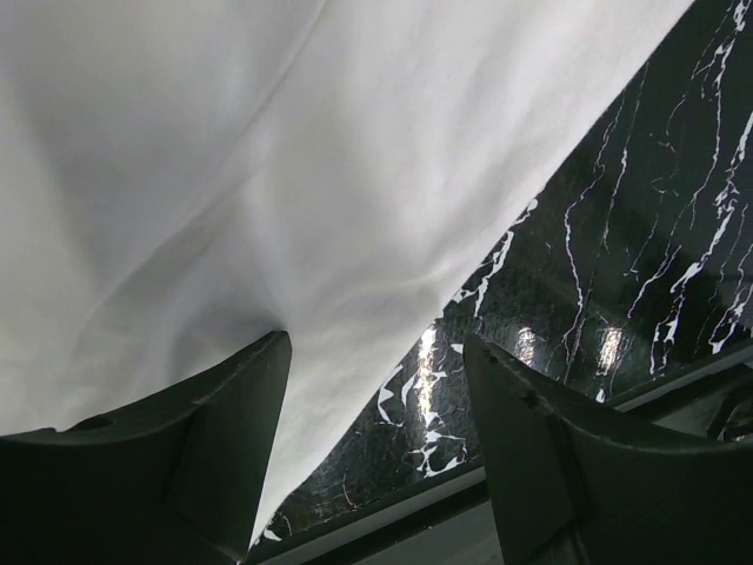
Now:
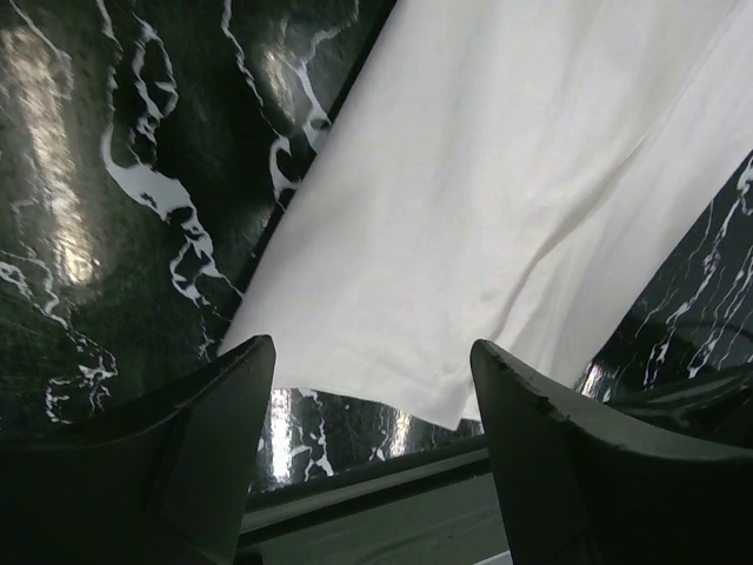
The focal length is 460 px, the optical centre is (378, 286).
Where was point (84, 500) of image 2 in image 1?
on the gripper
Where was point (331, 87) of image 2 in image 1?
out of view
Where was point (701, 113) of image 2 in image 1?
out of view
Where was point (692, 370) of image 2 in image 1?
[716, 344]
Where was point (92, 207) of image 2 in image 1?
out of view
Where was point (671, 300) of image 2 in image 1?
[673, 262]
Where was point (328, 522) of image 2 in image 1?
out of view
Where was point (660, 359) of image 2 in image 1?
[669, 340]
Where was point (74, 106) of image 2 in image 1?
out of view
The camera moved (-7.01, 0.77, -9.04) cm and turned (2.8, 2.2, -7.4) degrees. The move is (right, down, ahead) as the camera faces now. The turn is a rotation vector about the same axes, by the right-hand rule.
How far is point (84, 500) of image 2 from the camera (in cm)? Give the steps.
In image 1: it moves with the camera, so can't triangulate
Depth ≈ 5.7 cm
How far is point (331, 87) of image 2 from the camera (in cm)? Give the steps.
In image 1: out of view, so can't triangulate
Depth ≈ 16.7 cm
